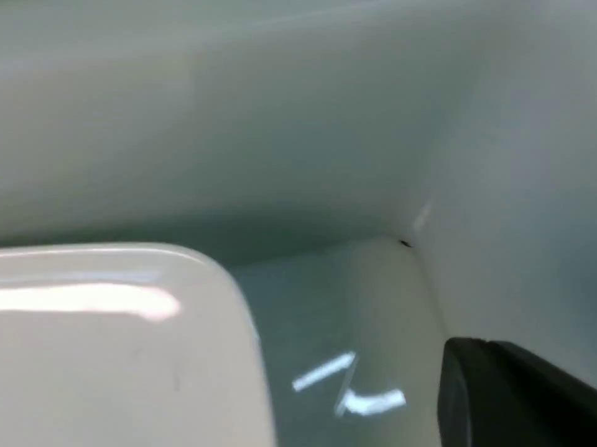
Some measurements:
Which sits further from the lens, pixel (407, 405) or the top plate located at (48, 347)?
pixel (407, 405)
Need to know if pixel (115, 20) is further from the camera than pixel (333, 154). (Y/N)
N
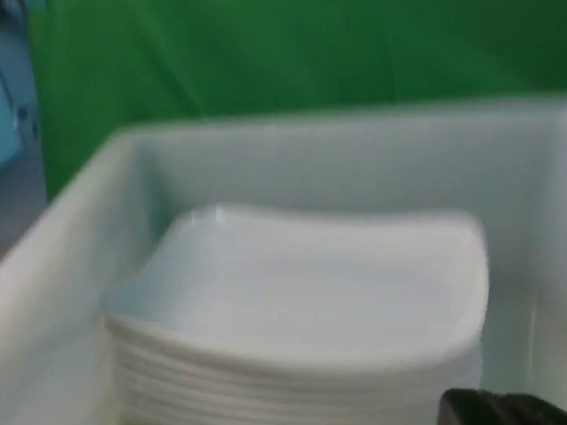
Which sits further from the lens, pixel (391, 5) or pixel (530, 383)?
pixel (391, 5)
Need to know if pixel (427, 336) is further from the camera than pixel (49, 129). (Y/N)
N
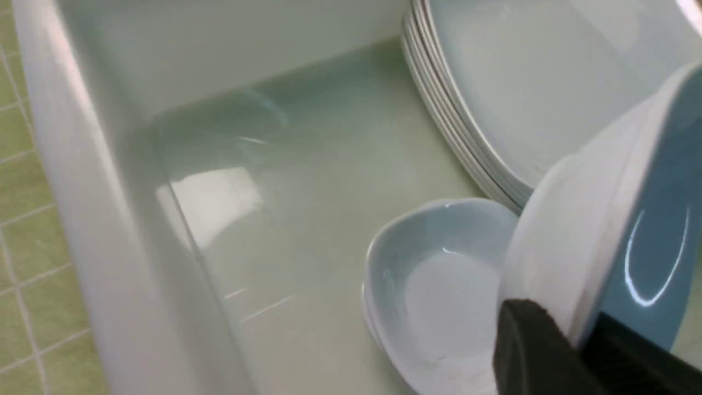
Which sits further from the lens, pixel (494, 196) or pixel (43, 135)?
pixel (494, 196)
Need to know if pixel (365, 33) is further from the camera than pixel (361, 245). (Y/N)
Y
